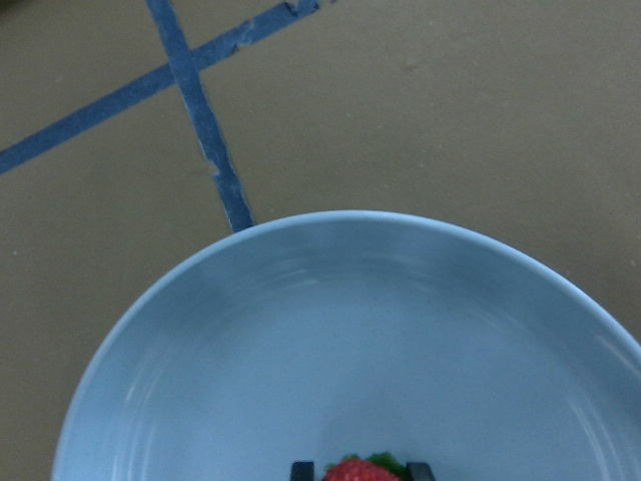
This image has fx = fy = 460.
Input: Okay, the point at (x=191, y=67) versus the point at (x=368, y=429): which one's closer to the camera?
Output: The point at (x=368, y=429)
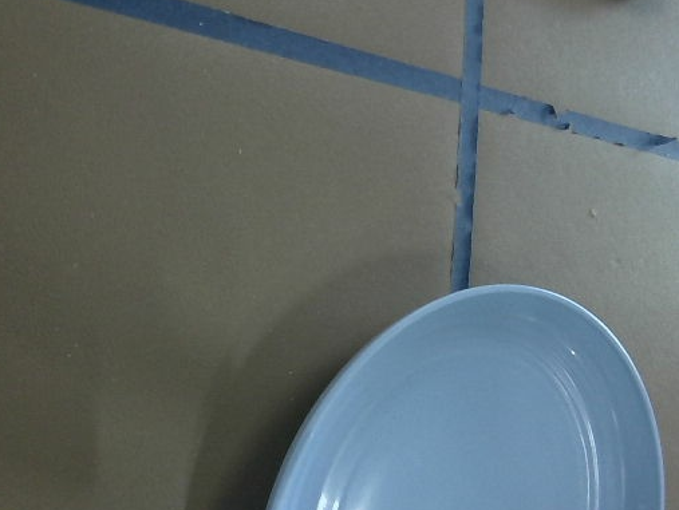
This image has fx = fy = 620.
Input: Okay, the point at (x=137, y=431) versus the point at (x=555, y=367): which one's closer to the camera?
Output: The point at (x=137, y=431)
